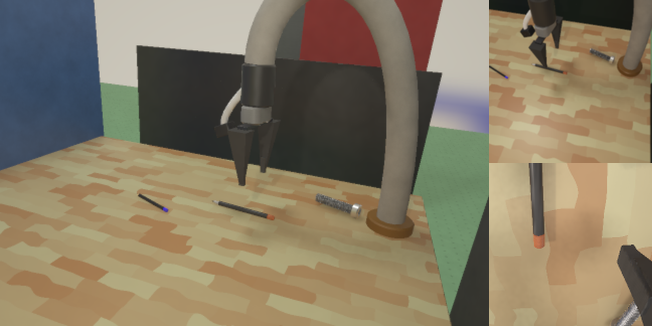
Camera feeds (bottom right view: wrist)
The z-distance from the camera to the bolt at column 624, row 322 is 0.260 meters.
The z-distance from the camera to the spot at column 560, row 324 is 0.282 meters.
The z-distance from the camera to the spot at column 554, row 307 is 0.255 meters.
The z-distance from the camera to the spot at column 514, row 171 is 0.149 meters.
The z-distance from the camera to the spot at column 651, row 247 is 0.214 meters.
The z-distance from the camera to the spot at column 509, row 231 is 0.181 meters.
